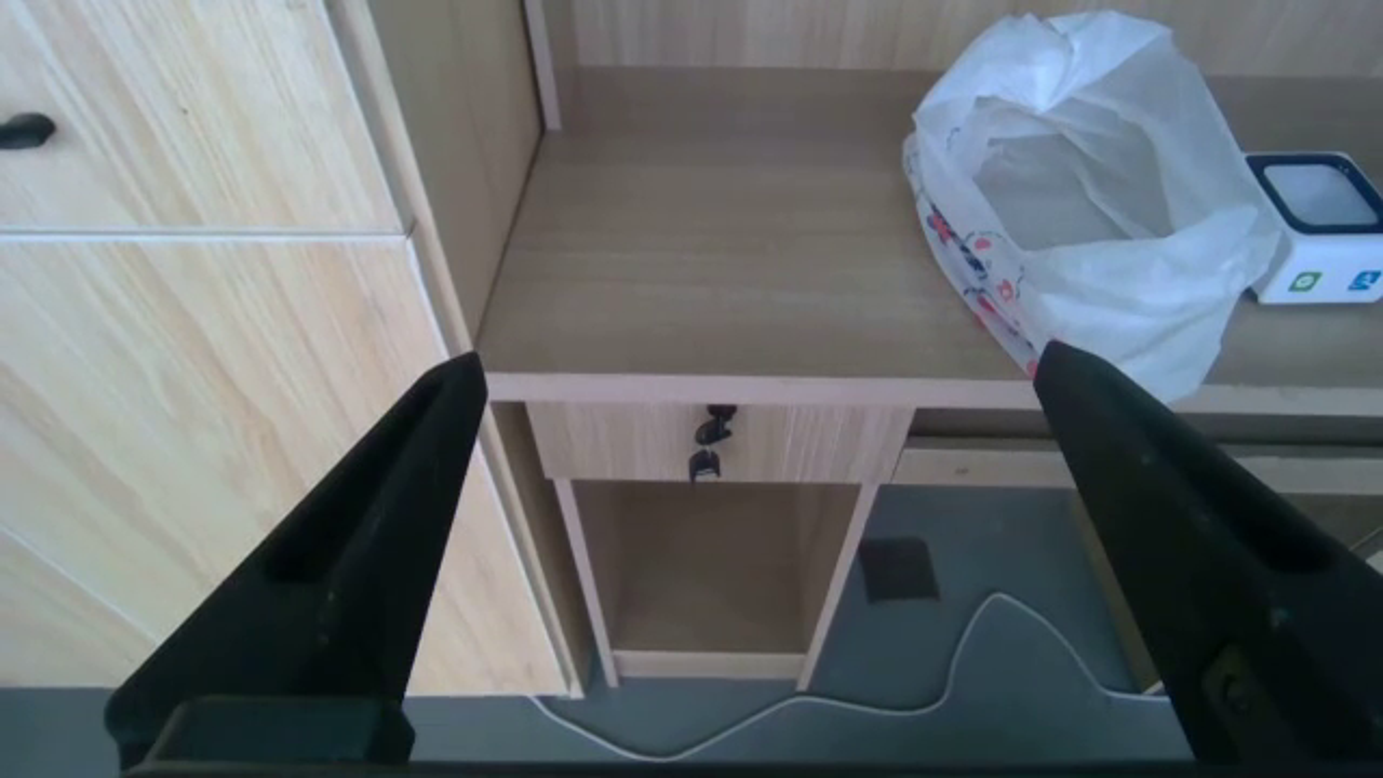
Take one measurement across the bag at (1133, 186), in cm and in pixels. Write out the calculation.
Real span ≈ 22.3 cm
Edge pixels: (954, 282), (1231, 135)
Span in pixels = √((1231 - 954)² + (282 - 135)²) = 314 px
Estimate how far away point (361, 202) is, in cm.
38.8
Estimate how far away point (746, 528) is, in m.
1.051
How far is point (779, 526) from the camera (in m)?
1.054
